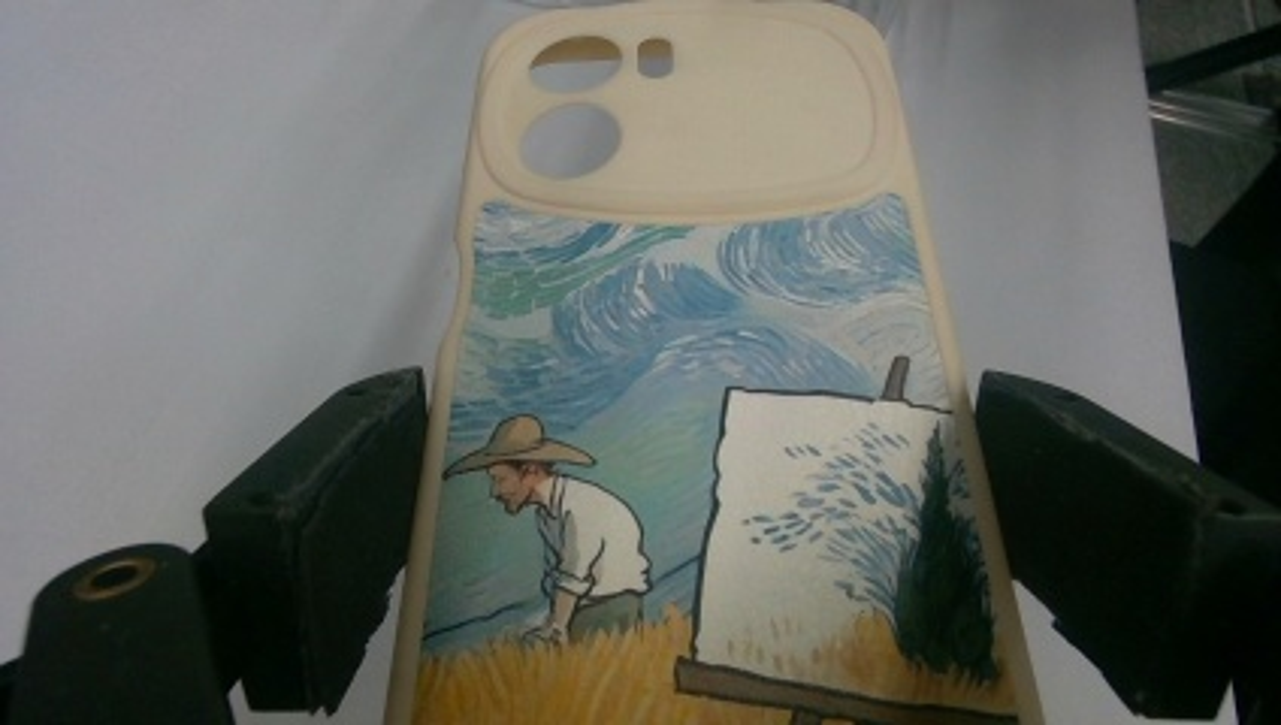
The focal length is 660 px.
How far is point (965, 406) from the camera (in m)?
0.086
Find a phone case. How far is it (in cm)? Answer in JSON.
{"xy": [705, 554], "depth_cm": 7.8}
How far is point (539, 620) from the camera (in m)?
0.075
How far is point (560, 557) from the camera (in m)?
0.078
